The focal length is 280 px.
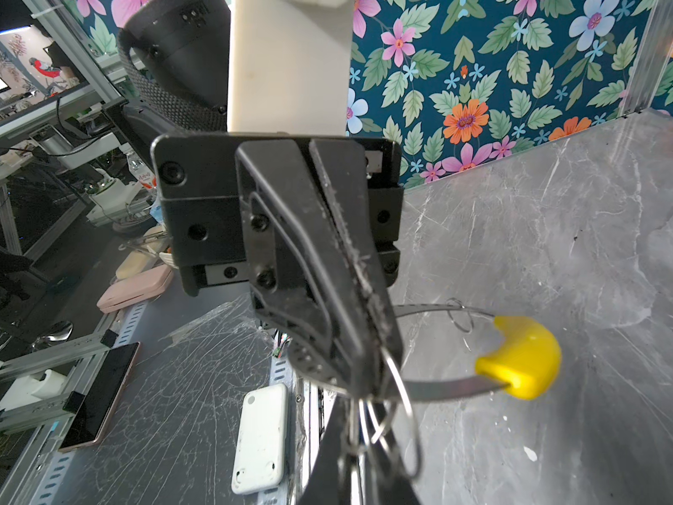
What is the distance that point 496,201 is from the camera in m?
0.533

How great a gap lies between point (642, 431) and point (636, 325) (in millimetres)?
118

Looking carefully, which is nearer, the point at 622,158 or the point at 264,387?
the point at 264,387

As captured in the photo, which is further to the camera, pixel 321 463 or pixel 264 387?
pixel 264 387

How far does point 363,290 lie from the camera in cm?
6.2

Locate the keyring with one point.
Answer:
(449, 386)

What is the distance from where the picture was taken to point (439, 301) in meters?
0.443

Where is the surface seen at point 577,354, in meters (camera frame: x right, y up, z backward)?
(0.296, -0.118, -0.331)

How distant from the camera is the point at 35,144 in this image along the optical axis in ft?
2.055

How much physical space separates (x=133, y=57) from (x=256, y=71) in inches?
3.93

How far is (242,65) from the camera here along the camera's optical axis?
4.01 inches

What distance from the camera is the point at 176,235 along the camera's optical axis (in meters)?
0.111

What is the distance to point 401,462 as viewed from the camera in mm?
68

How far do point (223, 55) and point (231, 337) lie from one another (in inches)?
18.58

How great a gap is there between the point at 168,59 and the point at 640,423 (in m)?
0.493

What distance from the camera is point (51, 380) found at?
0.609 meters

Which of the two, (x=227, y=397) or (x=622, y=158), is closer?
(x=227, y=397)

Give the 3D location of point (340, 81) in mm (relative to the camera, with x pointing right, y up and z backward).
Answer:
(2, 64, -112)
